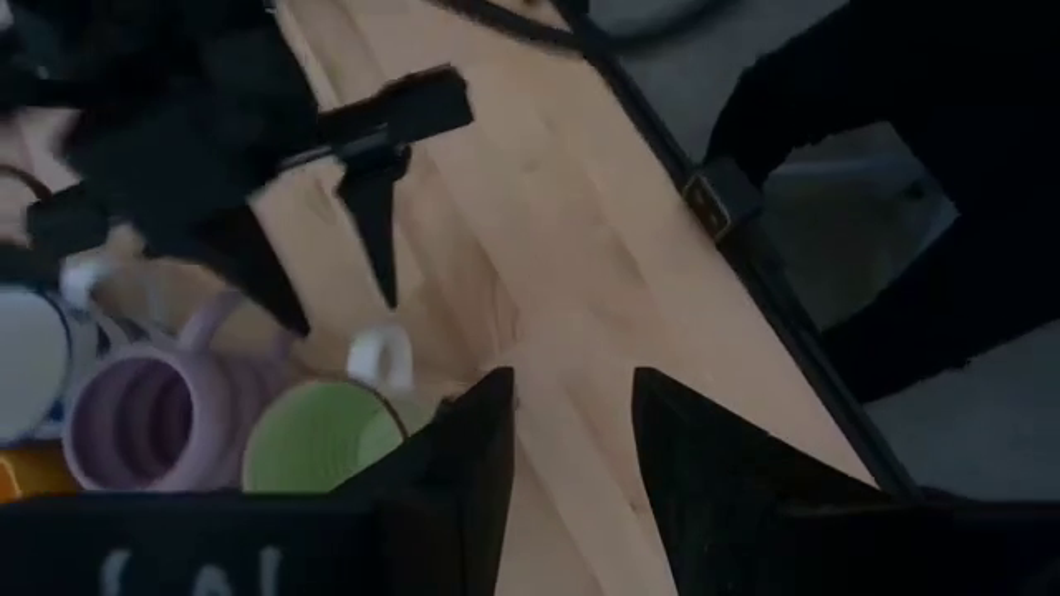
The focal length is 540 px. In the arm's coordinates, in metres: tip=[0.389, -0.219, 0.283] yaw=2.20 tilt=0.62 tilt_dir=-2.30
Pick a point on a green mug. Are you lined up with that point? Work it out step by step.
Green mug: at (323, 437)
Spot straight below the gripper: (608, 428)
Error right in the image ≈ -0.138 m
Error up in the image ≈ -0.007 m
Image right, in the arm's axes = (cos(yaw), sin(yaw)) = (cos(2.20), sin(2.20)) = (-0.589, 0.808)
Image up, in the arm's axes = (-sin(yaw), cos(yaw)) = (-0.808, -0.589)
Move = error right · image right + error up · image up = -0.138 · (-0.589, 0.808) + (-0.007) · (-0.808, -0.589) = (0.087, -0.107) m
Target = tip + move = (0.389, -0.219) + (0.087, -0.107) = (0.476, -0.326) m
Length of the move = √(0.087² + (-0.107)²) = 0.138 m
Lined up (within 0.02 m)? 0.138 ≥ 0.02, so no
